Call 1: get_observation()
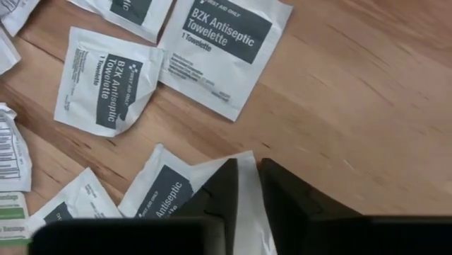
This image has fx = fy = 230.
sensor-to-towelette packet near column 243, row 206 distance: 11cm
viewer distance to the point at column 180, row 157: 11cm
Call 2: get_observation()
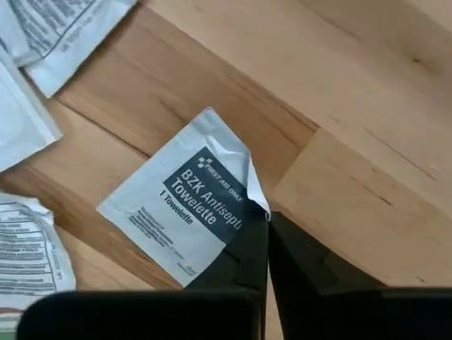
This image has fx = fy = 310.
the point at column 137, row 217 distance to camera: 11cm
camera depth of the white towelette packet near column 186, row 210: 11cm
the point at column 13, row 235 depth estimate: 12cm
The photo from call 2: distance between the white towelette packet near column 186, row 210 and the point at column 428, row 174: 8cm
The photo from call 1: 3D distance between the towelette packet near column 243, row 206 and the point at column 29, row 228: 13cm
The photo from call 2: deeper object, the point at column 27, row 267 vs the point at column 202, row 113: the point at column 27, row 267
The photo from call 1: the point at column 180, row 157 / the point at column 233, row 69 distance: 5cm
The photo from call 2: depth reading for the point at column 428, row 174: 10cm
